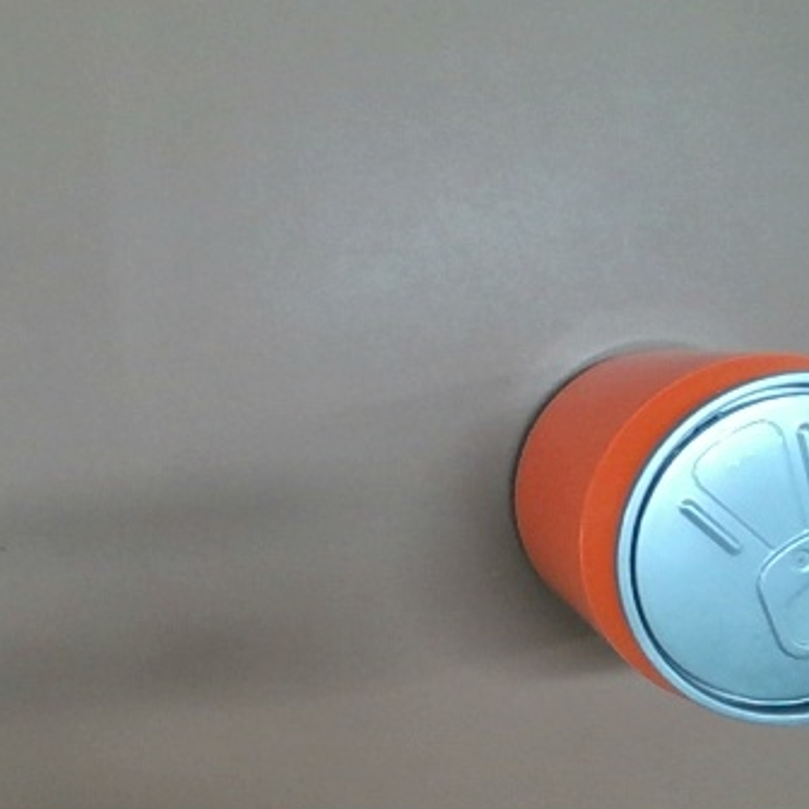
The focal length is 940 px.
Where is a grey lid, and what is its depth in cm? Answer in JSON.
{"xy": [798, 547], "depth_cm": 42.1}
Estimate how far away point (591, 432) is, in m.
0.485
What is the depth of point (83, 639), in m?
0.648
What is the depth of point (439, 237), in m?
0.590
